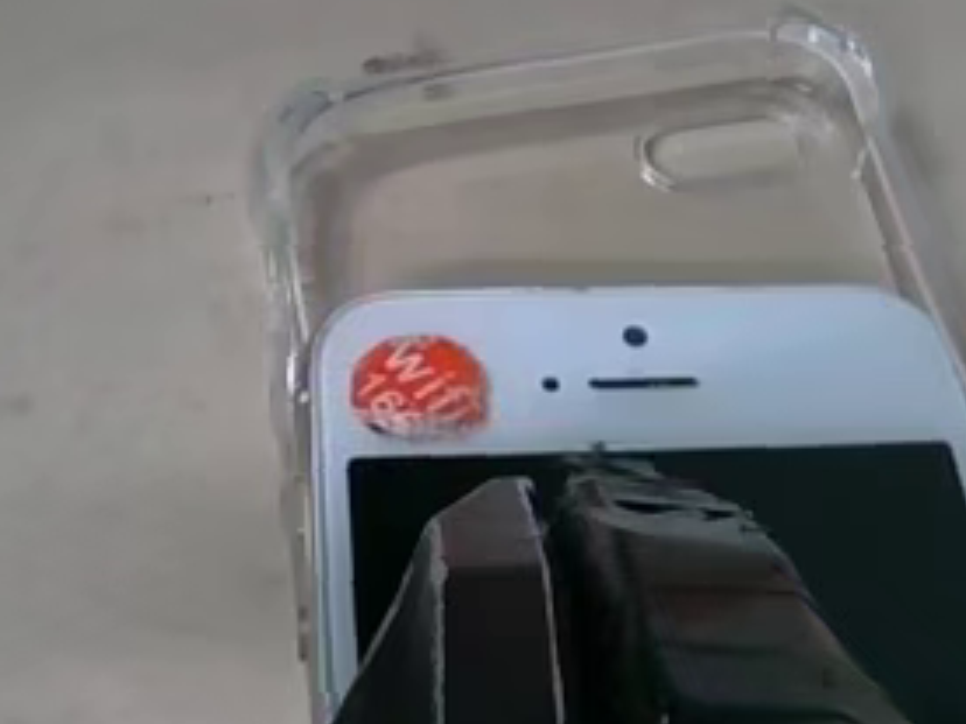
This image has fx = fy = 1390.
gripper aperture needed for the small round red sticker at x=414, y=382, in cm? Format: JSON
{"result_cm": 1.2}
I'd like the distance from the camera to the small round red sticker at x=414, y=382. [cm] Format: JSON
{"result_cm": 11.8}
